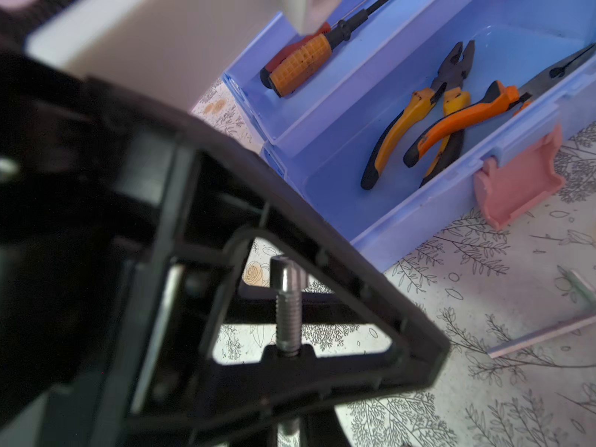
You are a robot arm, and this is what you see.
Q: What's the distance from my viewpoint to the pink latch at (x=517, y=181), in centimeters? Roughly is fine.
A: The distance from the camera to the pink latch at (x=517, y=181) is 17 cm.
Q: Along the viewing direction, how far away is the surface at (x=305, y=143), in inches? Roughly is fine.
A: The surface at (x=305, y=143) sits 8 in from the camera.
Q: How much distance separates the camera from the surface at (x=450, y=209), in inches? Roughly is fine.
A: In camera coordinates, the surface at (x=450, y=209) has a depth of 7 in.
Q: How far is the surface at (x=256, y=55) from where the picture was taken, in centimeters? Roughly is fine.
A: Measured from the camera, the surface at (x=256, y=55) is 22 cm away.
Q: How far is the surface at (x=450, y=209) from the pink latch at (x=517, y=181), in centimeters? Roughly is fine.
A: A string stretched from the surface at (x=450, y=209) to the pink latch at (x=517, y=181) would measure 4 cm.
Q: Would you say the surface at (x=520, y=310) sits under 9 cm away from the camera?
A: No.
